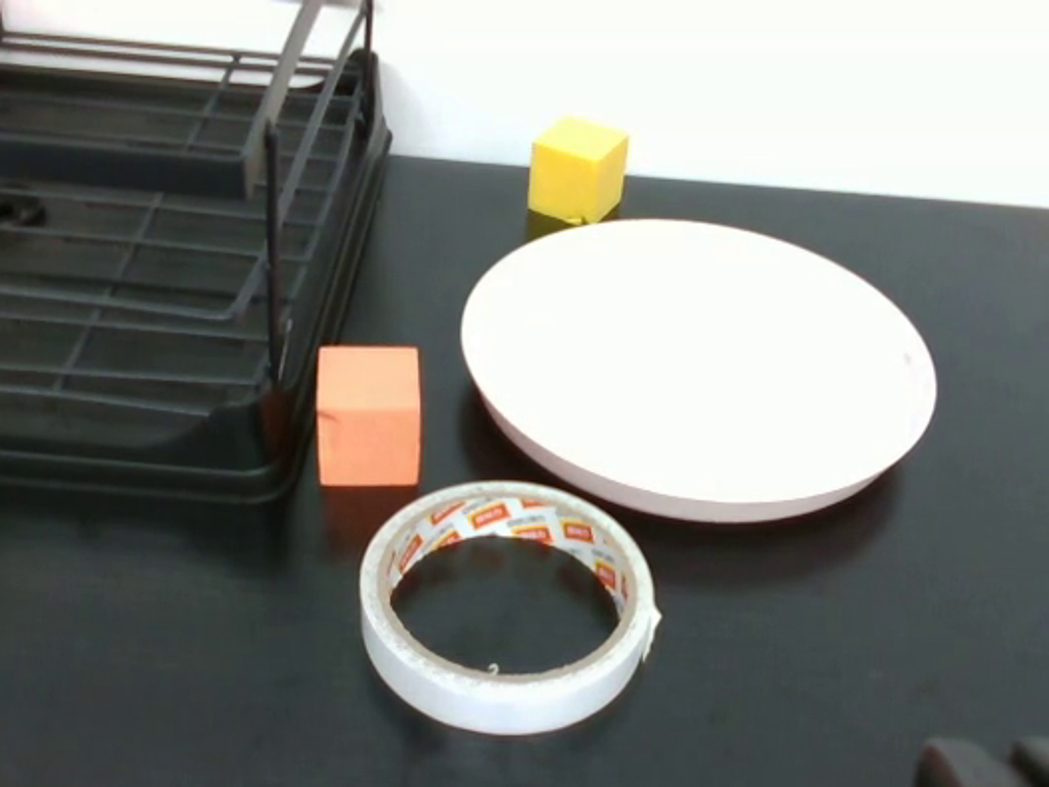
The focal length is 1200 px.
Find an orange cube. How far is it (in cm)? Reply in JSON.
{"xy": [369, 417], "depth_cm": 42.3}
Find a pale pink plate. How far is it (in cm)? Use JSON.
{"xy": [697, 363], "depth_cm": 52.2}
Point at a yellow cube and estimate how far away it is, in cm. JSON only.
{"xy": [578, 168], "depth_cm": 59.2}
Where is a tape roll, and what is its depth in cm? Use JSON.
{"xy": [508, 630], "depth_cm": 39.9}
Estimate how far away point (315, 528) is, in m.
0.426
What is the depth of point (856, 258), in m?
0.613
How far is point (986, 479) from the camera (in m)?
0.487
